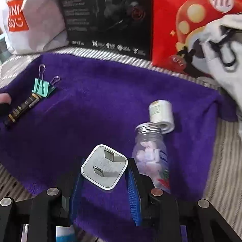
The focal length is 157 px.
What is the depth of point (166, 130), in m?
0.179
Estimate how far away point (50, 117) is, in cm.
22.6
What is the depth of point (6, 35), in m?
0.383
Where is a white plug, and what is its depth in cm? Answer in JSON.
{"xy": [104, 168], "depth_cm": 10.1}
